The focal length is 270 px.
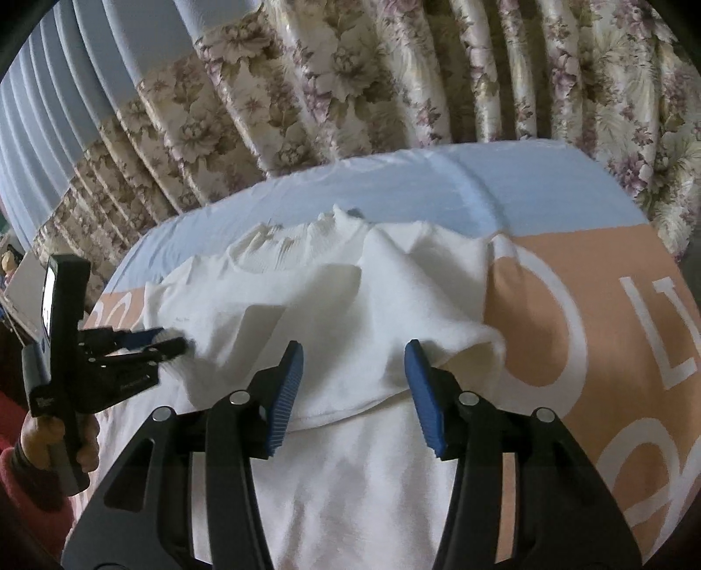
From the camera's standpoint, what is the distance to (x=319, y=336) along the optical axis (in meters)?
0.20

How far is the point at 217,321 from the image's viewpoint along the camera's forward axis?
0.23 metres

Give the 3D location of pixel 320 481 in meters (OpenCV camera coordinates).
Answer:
(-0.019, 0.123, 0.131)

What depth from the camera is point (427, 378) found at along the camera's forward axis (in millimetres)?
90

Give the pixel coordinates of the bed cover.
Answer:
(592, 351)

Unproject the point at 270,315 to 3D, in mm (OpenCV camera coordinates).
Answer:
(-69, 30, 222)

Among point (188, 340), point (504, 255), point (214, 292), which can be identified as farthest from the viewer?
point (214, 292)

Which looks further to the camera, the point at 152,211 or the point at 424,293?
the point at 152,211

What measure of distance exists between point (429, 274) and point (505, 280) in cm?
6.4

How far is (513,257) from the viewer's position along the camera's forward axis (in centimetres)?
20.0

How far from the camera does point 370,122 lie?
0.56 meters

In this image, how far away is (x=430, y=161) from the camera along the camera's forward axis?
1.131 feet

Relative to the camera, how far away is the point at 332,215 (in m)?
0.31

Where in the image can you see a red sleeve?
(30,511)

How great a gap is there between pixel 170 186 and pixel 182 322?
2.273 feet

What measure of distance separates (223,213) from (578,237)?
21.15 inches

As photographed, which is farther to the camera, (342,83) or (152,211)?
(152,211)

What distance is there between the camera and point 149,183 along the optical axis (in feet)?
2.21

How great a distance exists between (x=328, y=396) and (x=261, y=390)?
0.295 feet
